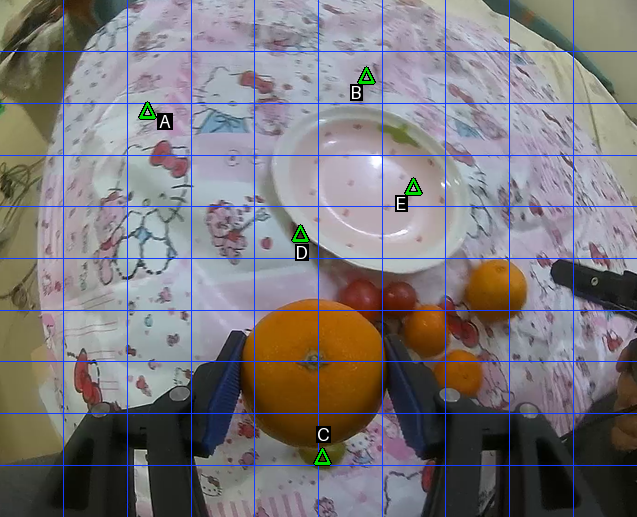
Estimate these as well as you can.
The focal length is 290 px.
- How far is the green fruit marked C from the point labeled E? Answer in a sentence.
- A straight line from the green fruit marked C to the point labeled E would be 26.7cm long.
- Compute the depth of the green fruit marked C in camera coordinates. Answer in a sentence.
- The camera's distance to the green fruit marked C comes out to 15.7cm.
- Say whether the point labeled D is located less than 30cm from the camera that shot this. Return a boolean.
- true
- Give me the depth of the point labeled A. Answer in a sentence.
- The point labeled A lies at roughly 23.7cm from the camera.
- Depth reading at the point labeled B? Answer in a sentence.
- From the lens, the point labeled B is about 32.1cm away.
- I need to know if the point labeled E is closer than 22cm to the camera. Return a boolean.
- false
